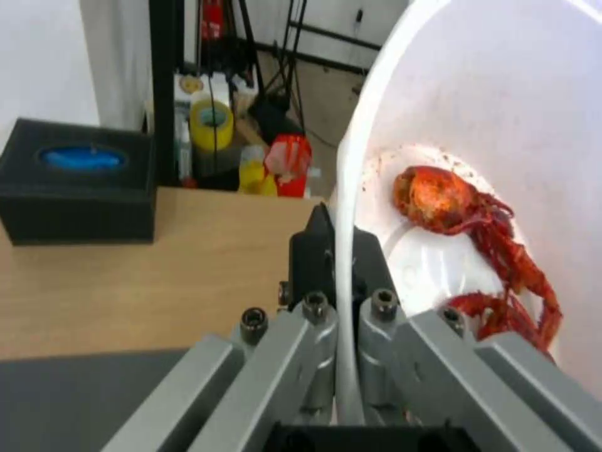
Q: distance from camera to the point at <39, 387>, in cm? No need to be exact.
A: 39
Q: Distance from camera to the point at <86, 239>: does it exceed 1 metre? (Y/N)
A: N
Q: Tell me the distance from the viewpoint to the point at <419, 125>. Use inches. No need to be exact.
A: 8
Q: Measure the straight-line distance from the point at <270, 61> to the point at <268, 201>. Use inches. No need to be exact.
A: 89
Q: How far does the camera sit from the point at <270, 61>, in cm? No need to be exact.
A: 267
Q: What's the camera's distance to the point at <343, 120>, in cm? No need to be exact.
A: 258
